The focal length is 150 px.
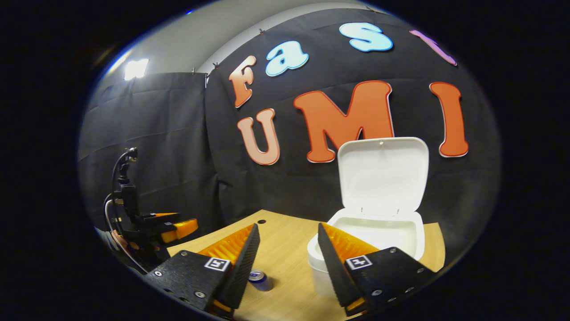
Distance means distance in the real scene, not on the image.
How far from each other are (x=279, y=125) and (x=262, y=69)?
1.200 ft

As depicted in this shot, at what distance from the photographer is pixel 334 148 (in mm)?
502

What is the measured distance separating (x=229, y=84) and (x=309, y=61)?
1.954ft

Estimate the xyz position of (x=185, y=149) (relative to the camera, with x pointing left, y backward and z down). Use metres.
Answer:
(0.649, -0.757, -0.108)

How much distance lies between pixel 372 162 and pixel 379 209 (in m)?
0.126

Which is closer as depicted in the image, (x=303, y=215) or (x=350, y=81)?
(x=350, y=81)

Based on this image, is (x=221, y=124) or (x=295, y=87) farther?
(x=221, y=124)

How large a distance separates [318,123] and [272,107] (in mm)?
242

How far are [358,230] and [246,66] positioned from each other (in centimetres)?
98.6

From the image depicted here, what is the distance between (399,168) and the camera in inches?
8.12

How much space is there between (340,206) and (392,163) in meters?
0.411

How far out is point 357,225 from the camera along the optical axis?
11.27 inches

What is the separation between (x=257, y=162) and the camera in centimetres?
78.8

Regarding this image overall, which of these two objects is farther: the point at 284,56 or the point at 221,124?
the point at 221,124

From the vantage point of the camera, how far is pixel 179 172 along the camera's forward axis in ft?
2.399

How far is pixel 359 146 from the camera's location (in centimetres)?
24.0

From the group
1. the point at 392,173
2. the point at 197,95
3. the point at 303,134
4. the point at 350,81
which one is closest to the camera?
the point at 392,173

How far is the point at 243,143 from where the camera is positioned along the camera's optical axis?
0.819m

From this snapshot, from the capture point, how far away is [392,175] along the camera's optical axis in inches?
8.68

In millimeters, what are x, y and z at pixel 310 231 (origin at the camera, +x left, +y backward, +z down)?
(-116, -590, 353)

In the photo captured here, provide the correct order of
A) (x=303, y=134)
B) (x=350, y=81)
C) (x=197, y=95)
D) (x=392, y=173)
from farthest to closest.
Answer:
(x=197, y=95), (x=303, y=134), (x=350, y=81), (x=392, y=173)

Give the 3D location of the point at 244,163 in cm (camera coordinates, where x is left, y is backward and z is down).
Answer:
(25.6, -86.3, -0.2)

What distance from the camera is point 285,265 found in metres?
0.384
